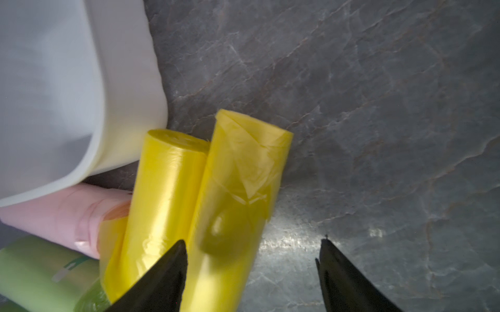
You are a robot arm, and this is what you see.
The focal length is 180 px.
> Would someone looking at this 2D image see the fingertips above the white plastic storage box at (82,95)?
no
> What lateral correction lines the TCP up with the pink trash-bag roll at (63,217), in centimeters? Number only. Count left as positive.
+14.2
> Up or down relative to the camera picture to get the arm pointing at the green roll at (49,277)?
down
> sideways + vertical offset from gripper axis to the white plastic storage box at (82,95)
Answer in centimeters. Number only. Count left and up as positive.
(+17.0, +5.7)
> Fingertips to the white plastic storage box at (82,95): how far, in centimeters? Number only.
21.3
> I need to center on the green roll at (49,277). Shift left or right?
left
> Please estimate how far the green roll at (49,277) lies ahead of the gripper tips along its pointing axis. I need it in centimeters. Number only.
3.2
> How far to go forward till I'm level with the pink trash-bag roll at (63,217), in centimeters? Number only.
3.4
